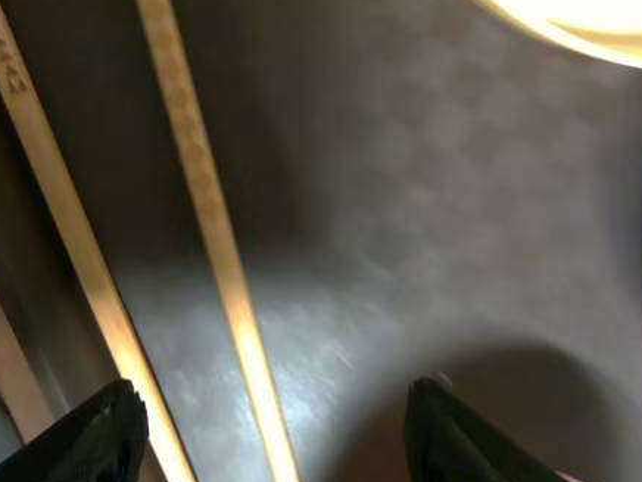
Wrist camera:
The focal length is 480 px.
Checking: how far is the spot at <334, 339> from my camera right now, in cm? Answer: 13.8 centimetres
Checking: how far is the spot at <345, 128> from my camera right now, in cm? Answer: 12.9 centimetres
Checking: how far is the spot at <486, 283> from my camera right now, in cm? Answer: 14.7 centimetres
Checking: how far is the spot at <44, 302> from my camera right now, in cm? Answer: 11.5 centimetres
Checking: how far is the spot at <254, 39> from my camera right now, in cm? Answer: 11.9 centimetres
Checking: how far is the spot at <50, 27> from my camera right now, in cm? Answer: 10.7 centimetres
